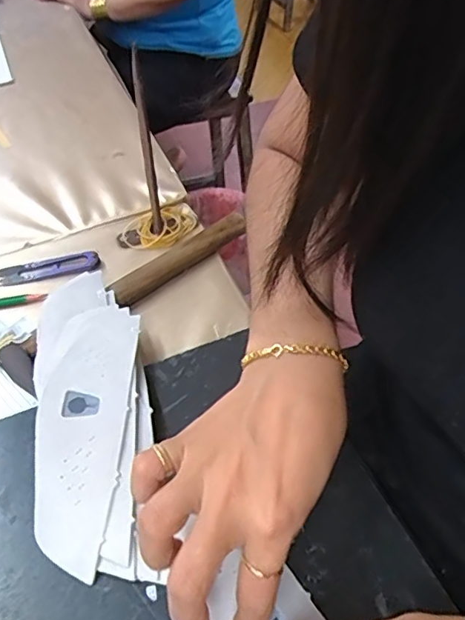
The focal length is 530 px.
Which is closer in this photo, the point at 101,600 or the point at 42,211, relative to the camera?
the point at 101,600

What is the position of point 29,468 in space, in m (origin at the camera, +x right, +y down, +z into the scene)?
(-0.129, 0.100, 0.337)

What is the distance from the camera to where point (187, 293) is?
472 mm

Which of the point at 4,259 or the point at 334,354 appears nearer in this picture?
the point at 334,354

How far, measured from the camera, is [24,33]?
0.81 meters

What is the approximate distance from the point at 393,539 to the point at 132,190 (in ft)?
1.30

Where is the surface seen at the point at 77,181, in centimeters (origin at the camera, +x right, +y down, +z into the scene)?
(-16.9, -14.1, 56.8)

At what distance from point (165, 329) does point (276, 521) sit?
223 mm

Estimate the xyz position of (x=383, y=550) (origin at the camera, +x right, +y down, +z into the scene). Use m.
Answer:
(0.085, 0.136, 0.315)

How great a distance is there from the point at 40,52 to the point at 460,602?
2.718 feet

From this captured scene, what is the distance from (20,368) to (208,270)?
0.18 m

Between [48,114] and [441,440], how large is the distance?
596 mm

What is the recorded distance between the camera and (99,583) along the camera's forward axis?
11.78 inches

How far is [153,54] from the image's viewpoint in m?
1.00

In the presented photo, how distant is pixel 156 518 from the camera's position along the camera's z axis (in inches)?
9.87

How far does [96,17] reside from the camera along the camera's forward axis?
931mm

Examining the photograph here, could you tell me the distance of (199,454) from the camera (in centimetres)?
27.4

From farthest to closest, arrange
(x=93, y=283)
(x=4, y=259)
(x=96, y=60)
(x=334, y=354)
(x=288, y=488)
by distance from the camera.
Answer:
1. (x=96, y=60)
2. (x=4, y=259)
3. (x=93, y=283)
4. (x=334, y=354)
5. (x=288, y=488)

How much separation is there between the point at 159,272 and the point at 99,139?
0.827ft

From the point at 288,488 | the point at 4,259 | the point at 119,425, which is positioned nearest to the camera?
the point at 288,488

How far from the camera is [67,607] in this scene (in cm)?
29.2

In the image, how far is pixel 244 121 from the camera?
120.9 centimetres

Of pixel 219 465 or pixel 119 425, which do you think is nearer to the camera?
pixel 219 465
